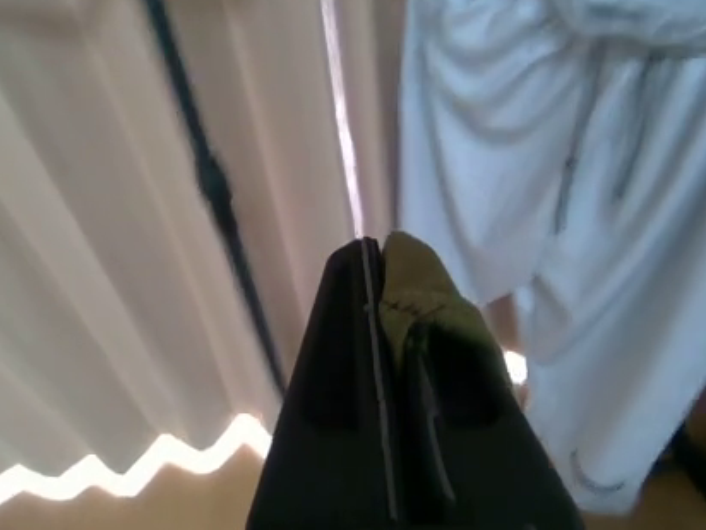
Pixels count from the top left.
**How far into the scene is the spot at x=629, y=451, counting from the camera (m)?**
approx. 0.754 m

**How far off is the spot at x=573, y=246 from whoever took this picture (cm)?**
approx. 65.5 cm

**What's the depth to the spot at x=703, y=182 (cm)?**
approx. 50.4 cm

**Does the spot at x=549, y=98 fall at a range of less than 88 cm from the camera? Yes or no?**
yes

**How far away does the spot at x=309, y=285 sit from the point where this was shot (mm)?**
approx. 1039 mm

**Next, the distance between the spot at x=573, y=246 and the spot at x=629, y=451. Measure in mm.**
approx. 313 mm

